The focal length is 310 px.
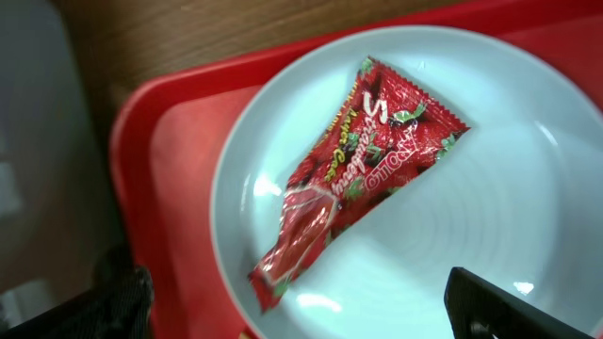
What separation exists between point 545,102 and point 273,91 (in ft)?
0.372

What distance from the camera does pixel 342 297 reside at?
0.170 meters

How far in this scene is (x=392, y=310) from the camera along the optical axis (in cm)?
16.5

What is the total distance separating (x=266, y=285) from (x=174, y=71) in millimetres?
134

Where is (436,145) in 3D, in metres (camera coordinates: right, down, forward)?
(0.062, -0.010, 0.136)

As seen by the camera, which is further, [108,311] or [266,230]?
[266,230]

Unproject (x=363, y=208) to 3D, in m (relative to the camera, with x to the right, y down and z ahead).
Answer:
(0.031, 0.019, 0.147)

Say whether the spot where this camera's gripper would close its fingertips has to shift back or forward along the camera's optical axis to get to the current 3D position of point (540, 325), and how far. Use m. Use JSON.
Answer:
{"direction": "back", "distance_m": 0.035}

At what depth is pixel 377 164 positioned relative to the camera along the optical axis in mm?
144

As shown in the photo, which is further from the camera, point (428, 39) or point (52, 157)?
point (52, 157)

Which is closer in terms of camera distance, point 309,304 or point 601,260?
point 601,260

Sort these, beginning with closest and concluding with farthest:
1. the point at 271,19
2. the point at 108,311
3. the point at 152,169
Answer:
the point at 108,311, the point at 271,19, the point at 152,169

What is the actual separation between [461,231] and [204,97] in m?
0.152

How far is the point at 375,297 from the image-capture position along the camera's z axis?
166 millimetres

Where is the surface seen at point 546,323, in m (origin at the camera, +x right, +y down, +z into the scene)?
(0.050, 0.031, 0.061)

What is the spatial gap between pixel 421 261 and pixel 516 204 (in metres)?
0.051

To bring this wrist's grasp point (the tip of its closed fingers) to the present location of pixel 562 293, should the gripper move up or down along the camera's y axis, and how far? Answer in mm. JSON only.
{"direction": "down", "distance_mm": 21}

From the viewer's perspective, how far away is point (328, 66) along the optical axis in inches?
5.46

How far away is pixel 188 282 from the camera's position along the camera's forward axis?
196mm

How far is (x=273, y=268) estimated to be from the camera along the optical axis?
16.6 cm

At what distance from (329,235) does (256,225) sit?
0.043 meters

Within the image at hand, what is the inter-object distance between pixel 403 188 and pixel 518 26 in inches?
3.40

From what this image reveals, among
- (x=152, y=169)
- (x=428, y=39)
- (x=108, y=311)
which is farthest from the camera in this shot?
(x=152, y=169)

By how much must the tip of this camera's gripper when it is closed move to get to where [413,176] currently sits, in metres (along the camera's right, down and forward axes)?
(0.053, -0.031, 0.046)

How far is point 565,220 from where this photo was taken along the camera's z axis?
0.133m

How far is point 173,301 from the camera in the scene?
19.8 cm

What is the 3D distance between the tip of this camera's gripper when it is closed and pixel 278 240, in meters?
0.071
